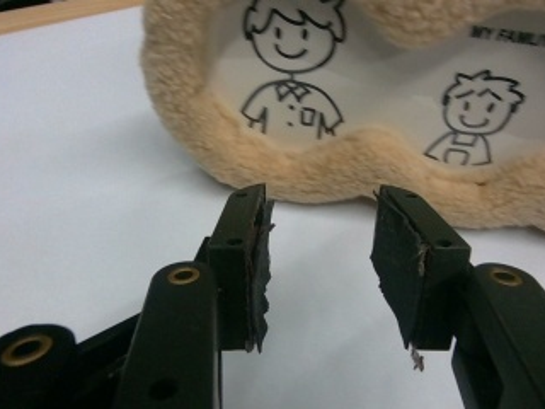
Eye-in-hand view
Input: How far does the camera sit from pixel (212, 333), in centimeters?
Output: It's 5.9 cm away.
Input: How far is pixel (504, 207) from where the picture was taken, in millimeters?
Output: It's about 168 mm away.
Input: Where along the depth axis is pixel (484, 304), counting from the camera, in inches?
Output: Maybe 2.5 in.
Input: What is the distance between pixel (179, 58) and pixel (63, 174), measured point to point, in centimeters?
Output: That's roughly 10.0 cm.
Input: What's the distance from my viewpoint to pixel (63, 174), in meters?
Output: Close to 0.206 m.
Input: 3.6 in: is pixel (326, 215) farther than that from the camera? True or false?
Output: true
